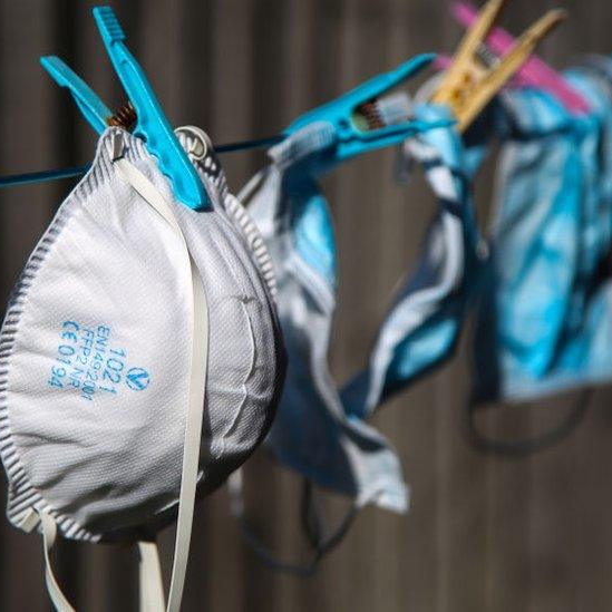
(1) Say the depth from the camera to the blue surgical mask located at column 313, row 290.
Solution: ~605 mm
